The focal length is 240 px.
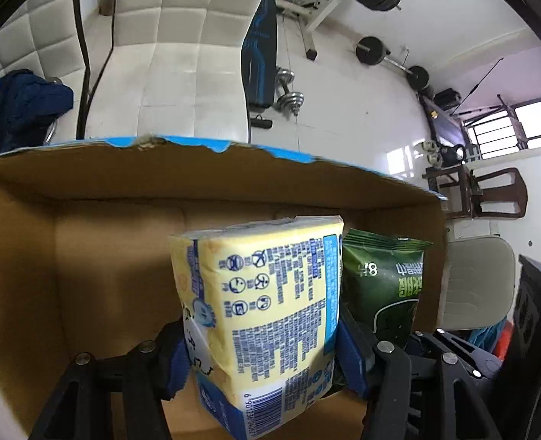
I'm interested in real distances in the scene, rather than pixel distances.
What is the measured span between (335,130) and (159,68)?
0.982 metres

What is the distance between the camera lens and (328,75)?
1.259 metres

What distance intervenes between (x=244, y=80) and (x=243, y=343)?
104.3 cm

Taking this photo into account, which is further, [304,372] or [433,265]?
[433,265]

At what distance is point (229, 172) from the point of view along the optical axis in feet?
0.364

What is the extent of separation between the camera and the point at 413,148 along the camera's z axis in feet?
5.188

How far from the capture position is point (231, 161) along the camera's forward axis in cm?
9.6

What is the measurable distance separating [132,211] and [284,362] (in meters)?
0.153

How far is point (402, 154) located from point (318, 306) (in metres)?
1.774

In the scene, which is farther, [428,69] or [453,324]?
[428,69]

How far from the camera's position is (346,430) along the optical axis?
14.7 cm

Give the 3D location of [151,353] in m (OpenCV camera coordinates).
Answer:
(-0.044, 0.049, 0.069)

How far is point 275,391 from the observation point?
0.244 ft

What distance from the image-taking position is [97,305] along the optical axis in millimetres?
138

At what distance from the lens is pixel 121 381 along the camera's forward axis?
55mm

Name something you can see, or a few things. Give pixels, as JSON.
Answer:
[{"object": "open cardboard box", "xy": [14, 284]}]

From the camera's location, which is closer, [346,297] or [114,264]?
[346,297]

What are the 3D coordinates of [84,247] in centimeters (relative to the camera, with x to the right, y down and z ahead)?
(-14.5, 1.8, 13.9)
